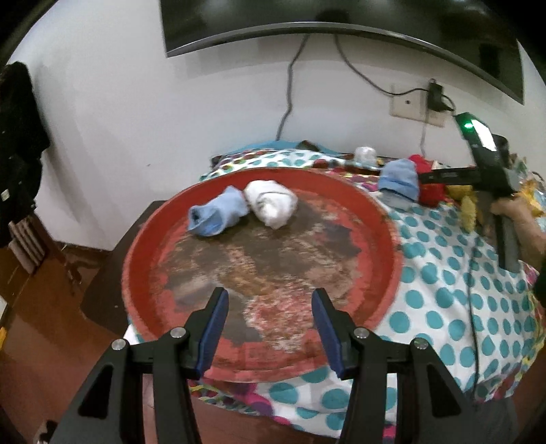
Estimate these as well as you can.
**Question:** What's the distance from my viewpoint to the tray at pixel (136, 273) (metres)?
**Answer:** 0.211

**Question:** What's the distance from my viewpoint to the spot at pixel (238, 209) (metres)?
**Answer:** 0.277

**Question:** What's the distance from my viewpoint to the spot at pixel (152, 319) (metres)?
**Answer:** 0.179

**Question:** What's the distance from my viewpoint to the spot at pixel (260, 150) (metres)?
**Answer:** 0.457

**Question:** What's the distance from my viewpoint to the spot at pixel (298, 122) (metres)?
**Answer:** 0.463

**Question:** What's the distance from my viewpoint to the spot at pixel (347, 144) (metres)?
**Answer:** 0.475

